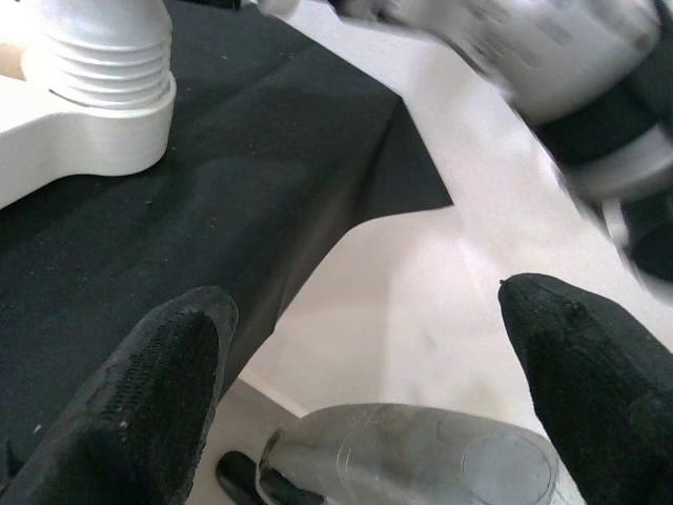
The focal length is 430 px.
Q1. Depth check: is the point at 528,351 in front of the point at 227,59 from the camera's point of view? Answer yes or no.
A1. Yes.

Q2. What distance separates the point at 445,224 from the camera, in m? Round it. Answer in a sentence.
A2. The z-distance from the camera to the point at 445,224 is 0.45 m.

Q3. The point at 445,224 from the point at 199,435, distance, in m? Round it. Answer in a sentence.
A3. A straight line from the point at 445,224 to the point at 199,435 would be 0.40 m long.

Q4. If I'm looking through this camera, how far away is the point at 199,435, in m? Round it. Answer in a sentence.
A4. The distance from the camera to the point at 199,435 comes out to 0.08 m.

Q5. How far does the point at 621,468 lie from the point of view of this shot, in m? Round it. Tell me briefly.
A5. The scene depth at the point at 621,468 is 0.06 m.

Q6. Say which is nearer to the lens: the point at 591,446 or the point at 462,205. Answer in a sentence.
A6. Between the point at 591,446 and the point at 462,205, the one that comes first in depth is the point at 591,446.

